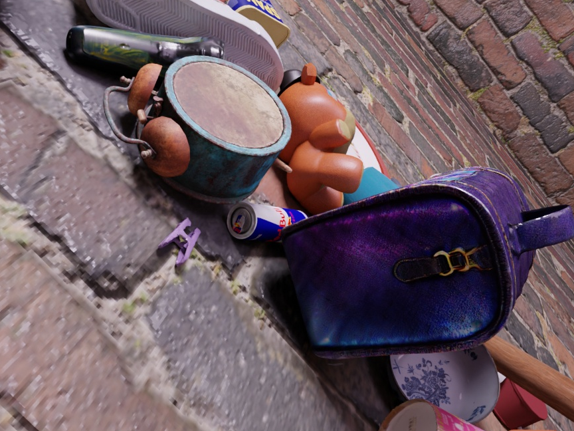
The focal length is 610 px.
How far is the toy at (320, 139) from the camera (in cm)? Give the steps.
Edges: (305, 65), (330, 210)
Real span ≈ 16.3 cm
Apparent span = √((330 − 305)² + (210 − 65)²) = 147 px
Depth = focal length × real span / apparent span = 610 × 16.3 / 147 = 67.6 cm
